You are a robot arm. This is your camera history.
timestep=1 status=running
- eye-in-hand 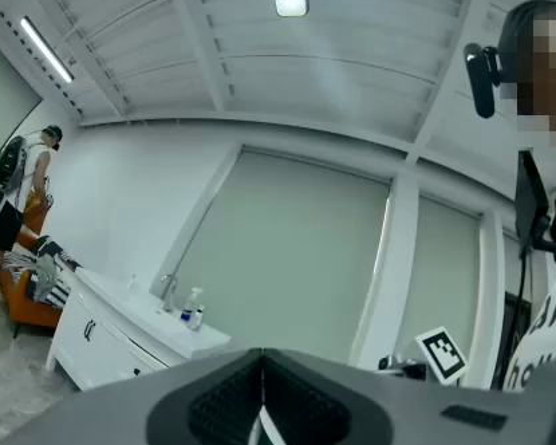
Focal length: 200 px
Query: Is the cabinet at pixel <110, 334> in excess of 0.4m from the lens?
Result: Yes.
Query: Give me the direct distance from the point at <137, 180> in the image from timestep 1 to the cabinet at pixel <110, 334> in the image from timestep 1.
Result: The point at <137, 180> in the image from timestep 1 and the cabinet at pixel <110, 334> in the image from timestep 1 sit about 1.8m from each other.
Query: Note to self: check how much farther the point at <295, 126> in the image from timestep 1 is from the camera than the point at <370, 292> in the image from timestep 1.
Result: The offset in depth of the point at <295, 126> in the image from timestep 1 relative to the point at <370, 292> in the image from timestep 1 is 0.7m.
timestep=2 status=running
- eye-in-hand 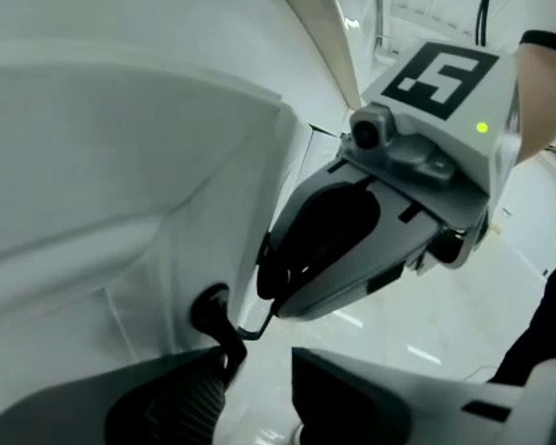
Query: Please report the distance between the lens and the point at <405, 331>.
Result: From where the picture was taken, the point at <405, 331> is about 0.9m away.
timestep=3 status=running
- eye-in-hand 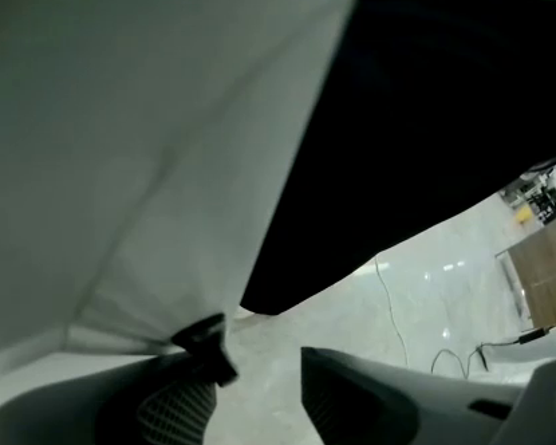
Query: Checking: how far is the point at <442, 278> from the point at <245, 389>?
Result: As the crow flies, the point at <442, 278> to the point at <245, 389> is 1.2m.
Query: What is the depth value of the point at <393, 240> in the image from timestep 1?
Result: The scene depth at the point at <393, 240> in the image from timestep 1 is 1.4m.
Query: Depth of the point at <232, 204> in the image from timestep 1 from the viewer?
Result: The distance from the camera to the point at <232, 204> in the image from timestep 1 is 1.9m.
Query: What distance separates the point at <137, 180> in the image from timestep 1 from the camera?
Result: The z-distance from the camera to the point at <137, 180> in the image from timestep 1 is 2.0m.
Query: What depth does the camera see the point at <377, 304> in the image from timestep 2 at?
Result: The distance from the camera to the point at <377, 304> in the image from timestep 2 is 1.0m.
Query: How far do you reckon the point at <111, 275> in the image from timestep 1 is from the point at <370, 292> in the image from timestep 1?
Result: Straight-line distance, the point at <111, 275> in the image from timestep 1 to the point at <370, 292> in the image from timestep 1: 2.2m.
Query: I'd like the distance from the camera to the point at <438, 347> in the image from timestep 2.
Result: Seen from the camera, the point at <438, 347> in the image from timestep 2 lies at a depth of 0.8m.
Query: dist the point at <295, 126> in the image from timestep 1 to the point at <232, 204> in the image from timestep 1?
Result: The point at <295, 126> in the image from timestep 1 and the point at <232, 204> in the image from timestep 1 sit about 1.1m from each other.
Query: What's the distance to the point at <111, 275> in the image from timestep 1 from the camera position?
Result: The point at <111, 275> in the image from timestep 1 has a depth from the camera of 1.5m.
